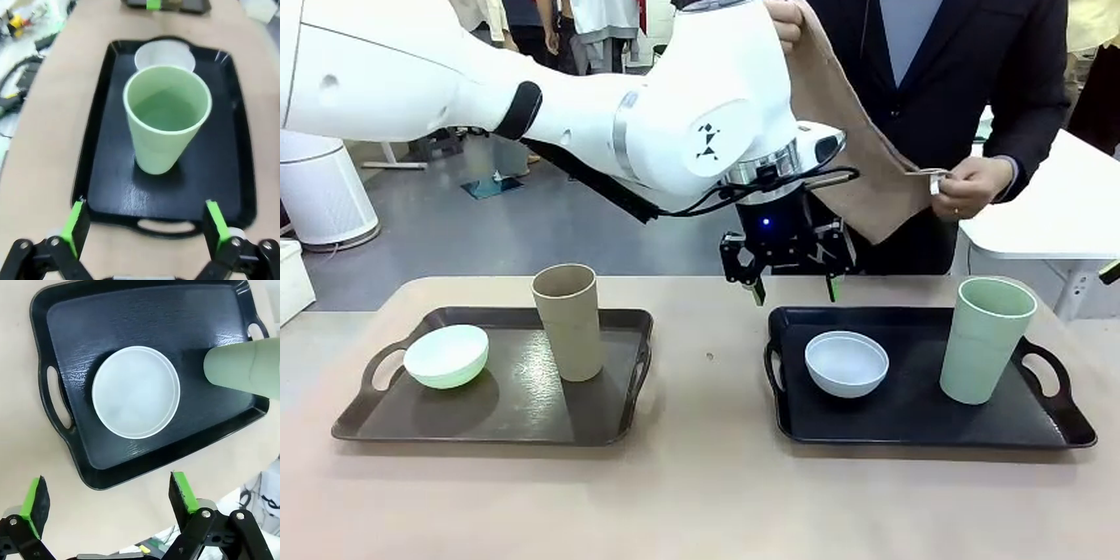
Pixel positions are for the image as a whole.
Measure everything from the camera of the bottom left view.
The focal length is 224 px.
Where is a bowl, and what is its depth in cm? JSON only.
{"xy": [135, 401], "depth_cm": 29.8}
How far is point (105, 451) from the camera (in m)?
0.331
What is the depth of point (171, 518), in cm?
40.5
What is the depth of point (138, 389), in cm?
29.3
